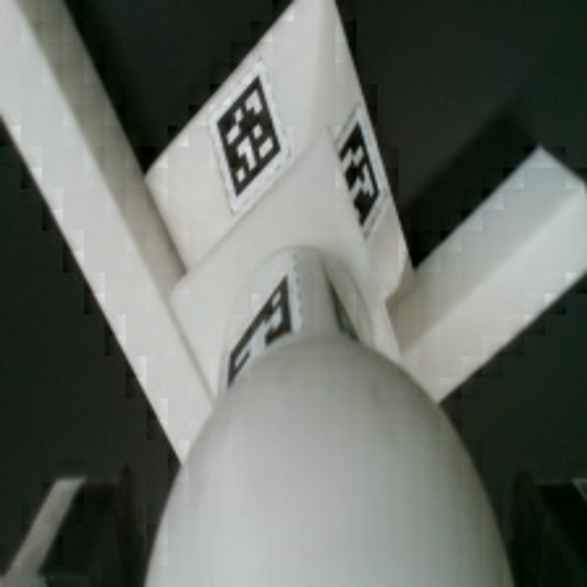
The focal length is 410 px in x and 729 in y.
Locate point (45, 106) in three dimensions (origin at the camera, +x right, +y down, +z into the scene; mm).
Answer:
(-85, -35, 140)

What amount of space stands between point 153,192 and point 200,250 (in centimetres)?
2.4

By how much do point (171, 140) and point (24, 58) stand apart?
2.09 inches

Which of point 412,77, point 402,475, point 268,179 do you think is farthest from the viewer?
point 412,77

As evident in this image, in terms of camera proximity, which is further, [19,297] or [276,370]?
[19,297]

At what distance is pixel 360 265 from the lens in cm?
12.1

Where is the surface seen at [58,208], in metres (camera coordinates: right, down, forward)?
(-0.084, -0.016, 0.147)

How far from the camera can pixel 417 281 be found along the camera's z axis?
187mm

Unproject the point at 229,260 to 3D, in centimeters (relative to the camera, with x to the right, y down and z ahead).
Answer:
(-2.0, -0.5, 11.9)

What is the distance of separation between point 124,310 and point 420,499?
0.135m

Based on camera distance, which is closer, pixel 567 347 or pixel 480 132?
pixel 480 132

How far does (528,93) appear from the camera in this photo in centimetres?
17.8

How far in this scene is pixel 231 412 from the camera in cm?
6.1

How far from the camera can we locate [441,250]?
189 mm

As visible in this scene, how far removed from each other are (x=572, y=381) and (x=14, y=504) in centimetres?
29.1

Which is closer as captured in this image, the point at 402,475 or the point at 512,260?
the point at 402,475

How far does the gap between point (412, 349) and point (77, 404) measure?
15.8 cm

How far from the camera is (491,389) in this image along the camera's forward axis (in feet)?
0.702

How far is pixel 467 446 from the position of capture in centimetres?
22.2

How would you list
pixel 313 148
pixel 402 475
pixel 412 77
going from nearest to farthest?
1. pixel 402 475
2. pixel 313 148
3. pixel 412 77

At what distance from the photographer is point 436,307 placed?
0.171m

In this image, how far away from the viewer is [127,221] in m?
0.154

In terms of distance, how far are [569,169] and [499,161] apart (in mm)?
33
